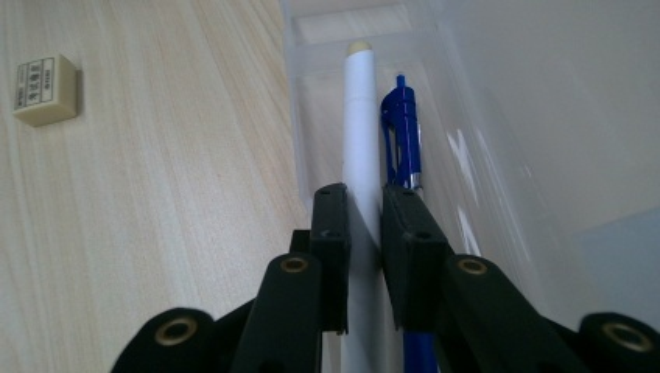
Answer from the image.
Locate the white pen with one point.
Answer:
[360, 148]
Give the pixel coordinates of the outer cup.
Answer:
Not in view.
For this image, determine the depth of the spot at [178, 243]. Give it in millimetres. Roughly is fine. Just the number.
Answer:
144
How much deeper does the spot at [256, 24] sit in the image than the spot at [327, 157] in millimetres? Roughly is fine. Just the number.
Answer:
33
